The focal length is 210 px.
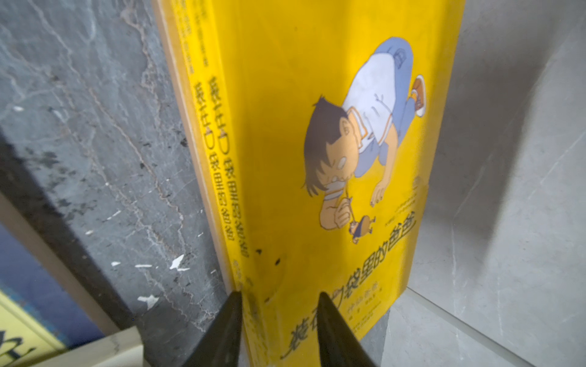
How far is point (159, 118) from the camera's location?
0.334ft

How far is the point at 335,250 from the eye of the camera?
0.107 m

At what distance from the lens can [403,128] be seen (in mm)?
113

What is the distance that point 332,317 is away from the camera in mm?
79

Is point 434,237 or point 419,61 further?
point 434,237

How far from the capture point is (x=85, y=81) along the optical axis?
84mm

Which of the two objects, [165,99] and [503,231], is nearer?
[165,99]

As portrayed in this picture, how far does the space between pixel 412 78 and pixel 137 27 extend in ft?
0.430

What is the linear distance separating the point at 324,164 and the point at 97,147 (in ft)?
0.327

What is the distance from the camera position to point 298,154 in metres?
0.077

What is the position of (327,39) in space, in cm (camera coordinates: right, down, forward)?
(1.7, -4.7, 7.2)

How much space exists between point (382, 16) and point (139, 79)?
0.108 meters

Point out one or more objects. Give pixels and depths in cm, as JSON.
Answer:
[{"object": "cartoon boy", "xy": [327, 133], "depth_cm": 8.3}]

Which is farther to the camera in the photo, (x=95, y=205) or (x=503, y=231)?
(x=503, y=231)

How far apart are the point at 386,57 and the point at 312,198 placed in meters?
0.067

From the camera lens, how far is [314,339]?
115mm

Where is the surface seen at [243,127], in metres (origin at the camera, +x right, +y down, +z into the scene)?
(-0.011, -0.016, 0.063)

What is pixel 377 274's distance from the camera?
14.4cm
